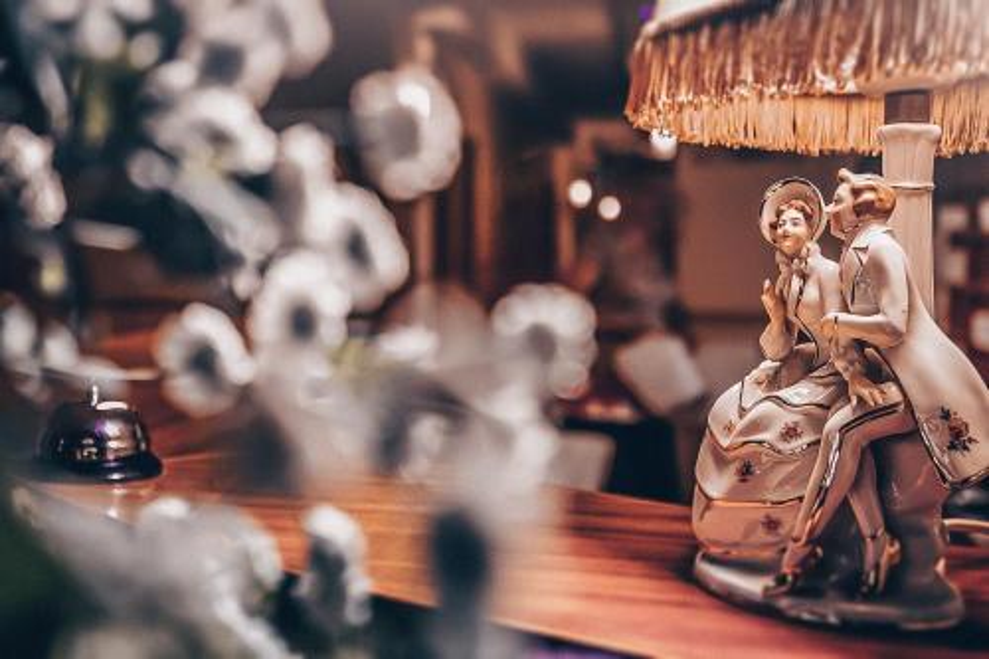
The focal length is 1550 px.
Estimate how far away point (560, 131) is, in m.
1.029
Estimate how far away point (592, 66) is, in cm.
102.2
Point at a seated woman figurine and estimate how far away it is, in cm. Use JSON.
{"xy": [780, 400], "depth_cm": 80.8}
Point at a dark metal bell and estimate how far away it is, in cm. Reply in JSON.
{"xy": [99, 440], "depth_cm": 99.0}
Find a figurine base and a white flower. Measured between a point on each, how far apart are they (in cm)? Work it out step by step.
Figurine base: at (831, 600), depth ≈ 78.1 cm
White flower: at (408, 131), depth ≈ 57.8 cm
Offset in the image plane ≈ 29.2 cm
Depth offset = 78.1 − 57.8 = 20.3 cm
Distance = √(offset in the image plane² + depth offset²) = √(29.2² + 20.3²) = 35.6 cm
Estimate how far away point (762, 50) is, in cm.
71.2
